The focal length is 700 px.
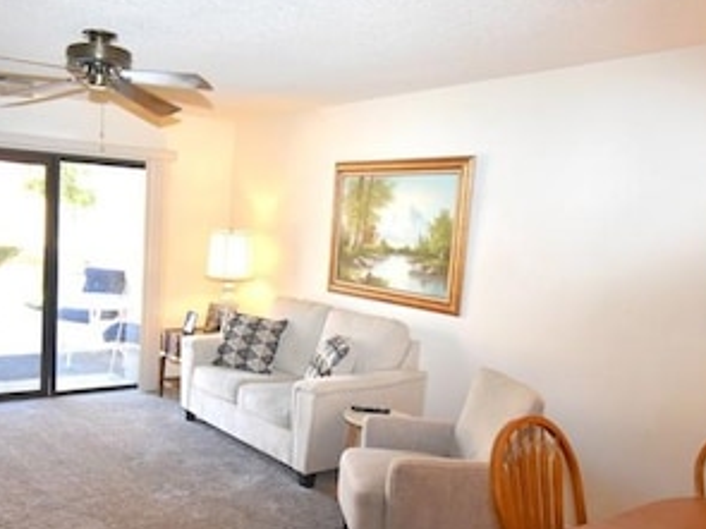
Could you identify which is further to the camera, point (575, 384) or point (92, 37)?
point (575, 384)

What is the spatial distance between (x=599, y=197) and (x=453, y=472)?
1.68m

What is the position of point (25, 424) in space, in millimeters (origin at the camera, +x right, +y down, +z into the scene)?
(-2256, 1103, 4447)

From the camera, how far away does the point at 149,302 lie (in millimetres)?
5704

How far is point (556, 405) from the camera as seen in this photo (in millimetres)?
4004

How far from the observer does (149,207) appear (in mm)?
5623

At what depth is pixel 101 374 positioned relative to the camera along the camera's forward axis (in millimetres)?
5650

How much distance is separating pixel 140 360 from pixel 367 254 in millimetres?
2170

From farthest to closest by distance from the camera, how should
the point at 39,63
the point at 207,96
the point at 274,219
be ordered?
1. the point at 274,219
2. the point at 207,96
3. the point at 39,63

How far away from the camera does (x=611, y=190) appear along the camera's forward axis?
3846 mm

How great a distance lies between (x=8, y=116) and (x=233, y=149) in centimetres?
200

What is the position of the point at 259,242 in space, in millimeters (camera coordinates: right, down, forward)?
(-808, -174, 5919)

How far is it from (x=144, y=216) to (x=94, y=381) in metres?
1.45

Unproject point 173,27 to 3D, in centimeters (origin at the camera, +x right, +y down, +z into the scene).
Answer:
(-82, -106, 316)

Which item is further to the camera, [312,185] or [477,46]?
[312,185]

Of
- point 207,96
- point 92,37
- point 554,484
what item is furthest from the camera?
point 207,96

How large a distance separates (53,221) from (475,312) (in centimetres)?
312

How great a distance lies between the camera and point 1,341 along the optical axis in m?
5.02

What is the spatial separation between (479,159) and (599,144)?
2.33 feet

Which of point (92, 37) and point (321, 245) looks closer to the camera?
point (92, 37)

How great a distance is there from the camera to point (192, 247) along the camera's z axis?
19.7ft

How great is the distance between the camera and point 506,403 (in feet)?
10.8

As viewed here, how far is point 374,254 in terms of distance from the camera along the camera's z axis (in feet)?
16.4
